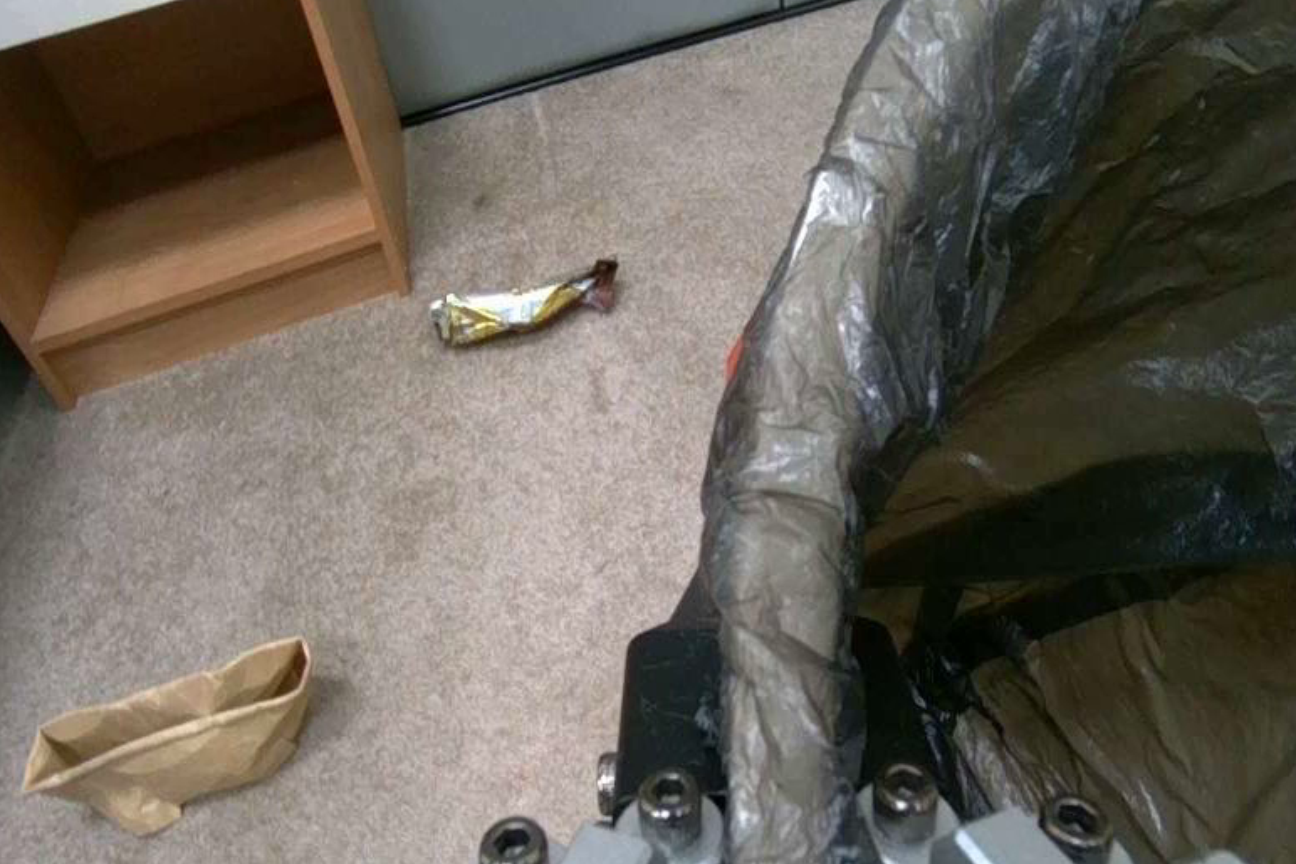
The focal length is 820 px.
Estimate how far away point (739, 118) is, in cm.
108.3
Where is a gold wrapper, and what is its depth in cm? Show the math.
Position in the image: (524, 304)
Edge pixels: (433, 327), (613, 286)
Apparent span = sqrt((613 - 433)**2 + (327 - 286)**2) = 185 px
True span ~ 20.7 cm
Depth = focal length * true span / apparent span = 820 * 20.7 / 185 = 91.8 cm
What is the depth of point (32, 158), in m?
0.970
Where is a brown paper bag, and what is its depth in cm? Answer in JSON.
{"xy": [172, 739], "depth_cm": 62.9}
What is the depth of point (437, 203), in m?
1.074
